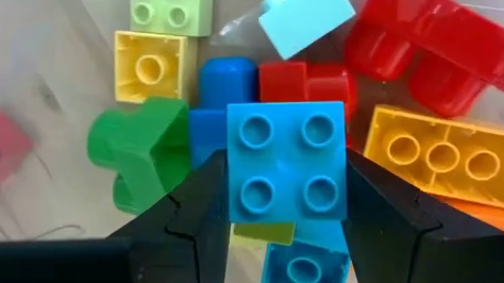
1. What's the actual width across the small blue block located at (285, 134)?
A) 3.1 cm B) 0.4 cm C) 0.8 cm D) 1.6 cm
A
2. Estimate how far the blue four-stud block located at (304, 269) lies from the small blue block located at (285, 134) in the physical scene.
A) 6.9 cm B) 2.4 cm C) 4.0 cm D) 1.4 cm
A
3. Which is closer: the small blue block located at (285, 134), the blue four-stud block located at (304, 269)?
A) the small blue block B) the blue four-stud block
A
